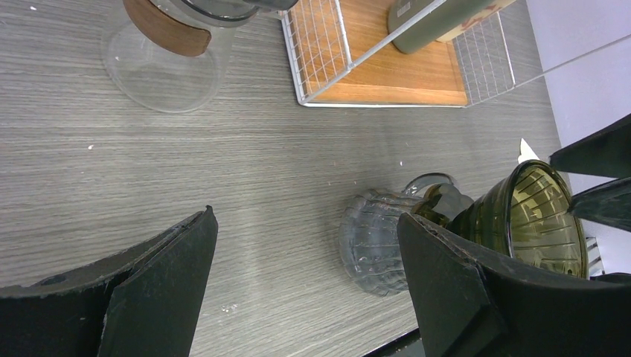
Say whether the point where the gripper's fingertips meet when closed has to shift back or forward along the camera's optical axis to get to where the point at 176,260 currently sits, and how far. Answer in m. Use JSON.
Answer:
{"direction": "back", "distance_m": 0.045}

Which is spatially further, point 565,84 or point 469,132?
point 565,84

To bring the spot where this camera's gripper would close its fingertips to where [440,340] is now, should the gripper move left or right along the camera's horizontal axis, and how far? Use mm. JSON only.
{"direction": "right", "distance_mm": 43}

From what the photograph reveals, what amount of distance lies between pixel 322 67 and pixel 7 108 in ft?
0.833

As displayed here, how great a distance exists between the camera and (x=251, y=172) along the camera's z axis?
28.8 cm

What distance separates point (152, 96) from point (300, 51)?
15.1cm

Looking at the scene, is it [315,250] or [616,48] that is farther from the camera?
[616,48]

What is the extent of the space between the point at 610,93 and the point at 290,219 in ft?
2.396

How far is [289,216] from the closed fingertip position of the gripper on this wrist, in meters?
0.153

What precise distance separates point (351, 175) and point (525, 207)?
0.163 m

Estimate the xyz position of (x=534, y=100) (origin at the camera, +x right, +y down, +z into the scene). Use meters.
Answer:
(0.448, -0.161, 0.651)

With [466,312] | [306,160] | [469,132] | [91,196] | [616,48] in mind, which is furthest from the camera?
[616,48]

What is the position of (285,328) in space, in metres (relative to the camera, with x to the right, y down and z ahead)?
(-0.026, 0.130, 0.280)

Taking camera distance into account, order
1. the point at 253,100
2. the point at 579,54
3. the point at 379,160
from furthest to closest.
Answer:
the point at 579,54
the point at 379,160
the point at 253,100

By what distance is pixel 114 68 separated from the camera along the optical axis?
0.237 meters

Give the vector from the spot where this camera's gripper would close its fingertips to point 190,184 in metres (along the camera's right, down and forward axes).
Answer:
(-0.097, -0.014, 0.107)

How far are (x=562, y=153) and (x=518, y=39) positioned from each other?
545 millimetres

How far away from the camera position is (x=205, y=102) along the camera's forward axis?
0.275 meters

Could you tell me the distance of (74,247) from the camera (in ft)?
0.688

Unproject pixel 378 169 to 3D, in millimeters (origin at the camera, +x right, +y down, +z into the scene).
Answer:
(73, -12, 374)

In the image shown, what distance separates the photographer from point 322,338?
0.977ft

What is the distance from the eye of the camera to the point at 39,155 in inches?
8.18

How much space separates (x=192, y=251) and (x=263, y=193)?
0.565 feet

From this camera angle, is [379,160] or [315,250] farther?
[379,160]

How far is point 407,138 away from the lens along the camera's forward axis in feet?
1.349

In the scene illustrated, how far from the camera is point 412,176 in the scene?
0.405 metres

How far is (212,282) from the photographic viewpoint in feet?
0.832
